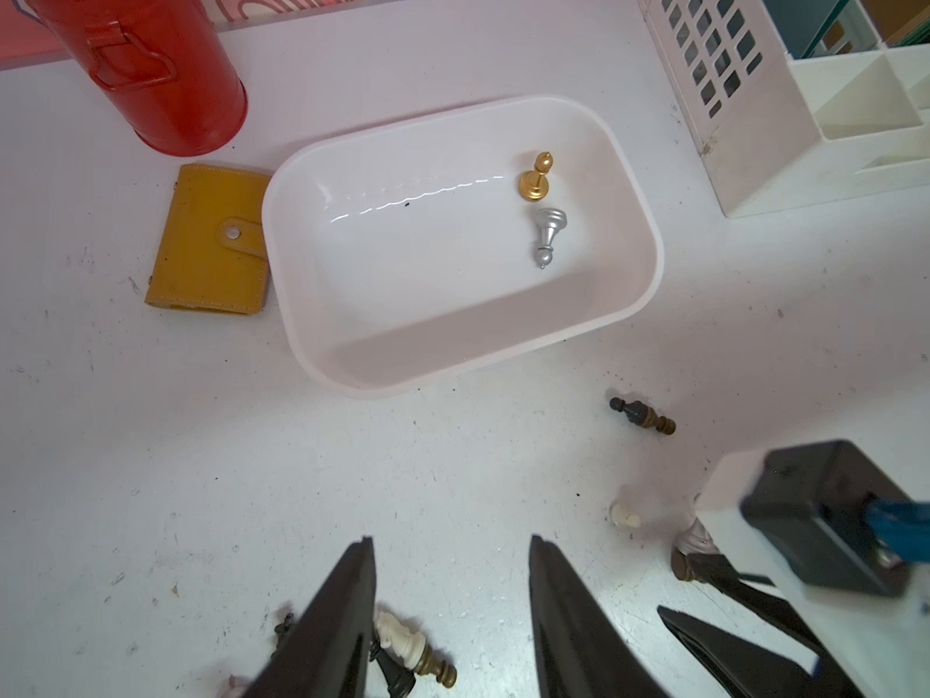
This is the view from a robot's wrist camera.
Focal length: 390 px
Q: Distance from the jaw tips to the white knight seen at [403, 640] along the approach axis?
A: 0.072 m
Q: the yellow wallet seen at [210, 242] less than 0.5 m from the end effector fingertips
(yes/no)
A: yes
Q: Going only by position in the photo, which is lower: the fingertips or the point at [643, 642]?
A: the point at [643, 642]
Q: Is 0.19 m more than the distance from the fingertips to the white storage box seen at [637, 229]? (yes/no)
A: no
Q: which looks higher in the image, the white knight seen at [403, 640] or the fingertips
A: the fingertips
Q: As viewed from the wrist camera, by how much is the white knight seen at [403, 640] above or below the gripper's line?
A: down by 0.168 m
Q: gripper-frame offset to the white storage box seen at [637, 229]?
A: right by 0.135 m / up by 0.030 m / forward by 0.221 m
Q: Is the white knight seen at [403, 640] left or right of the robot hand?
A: left
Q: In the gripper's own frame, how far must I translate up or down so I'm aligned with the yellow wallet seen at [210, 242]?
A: up by 0.021 m
